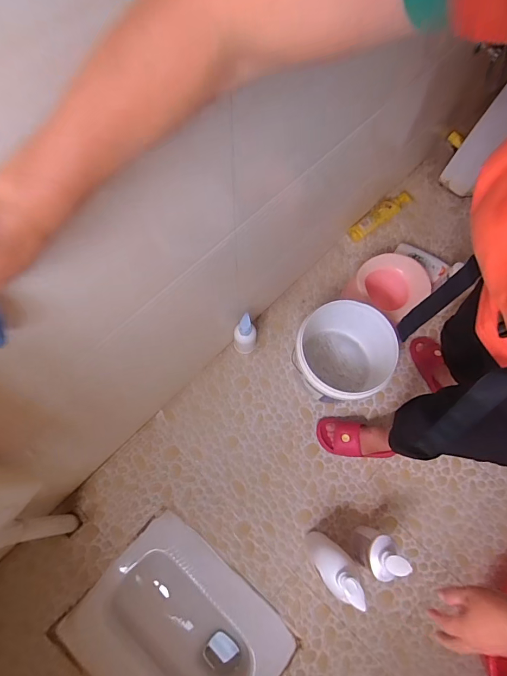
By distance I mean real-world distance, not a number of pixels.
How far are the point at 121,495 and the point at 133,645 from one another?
0.380 metres

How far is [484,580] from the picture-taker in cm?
100.1

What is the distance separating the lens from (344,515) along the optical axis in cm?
107.9

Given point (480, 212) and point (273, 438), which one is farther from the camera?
point (273, 438)

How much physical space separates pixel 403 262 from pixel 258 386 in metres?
0.587

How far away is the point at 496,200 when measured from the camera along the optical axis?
26.9 cm

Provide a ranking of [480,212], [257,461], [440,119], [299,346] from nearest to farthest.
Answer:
[480,212] < [299,346] < [257,461] < [440,119]

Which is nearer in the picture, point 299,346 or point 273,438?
point 299,346

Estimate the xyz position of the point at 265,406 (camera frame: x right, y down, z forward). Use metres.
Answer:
(0.037, 0.210, 1.175)

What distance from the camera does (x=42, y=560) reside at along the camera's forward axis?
100.9cm

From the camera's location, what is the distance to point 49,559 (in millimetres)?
1013

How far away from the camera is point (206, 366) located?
1196mm

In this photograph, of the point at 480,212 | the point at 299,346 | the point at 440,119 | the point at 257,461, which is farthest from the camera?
the point at 440,119

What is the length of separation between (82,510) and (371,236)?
1.264 m

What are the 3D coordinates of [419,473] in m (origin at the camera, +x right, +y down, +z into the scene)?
(0.490, 0.399, 1.118)

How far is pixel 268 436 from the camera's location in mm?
1142

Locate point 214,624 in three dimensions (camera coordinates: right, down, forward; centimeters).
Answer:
(-11.0, 80.8, 108.2)

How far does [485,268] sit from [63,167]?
1.085ft

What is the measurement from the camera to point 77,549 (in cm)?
103.2

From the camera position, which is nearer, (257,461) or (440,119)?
(257,461)

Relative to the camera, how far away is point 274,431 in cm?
114.7

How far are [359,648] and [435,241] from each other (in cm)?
127.1

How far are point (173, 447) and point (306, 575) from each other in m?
0.503
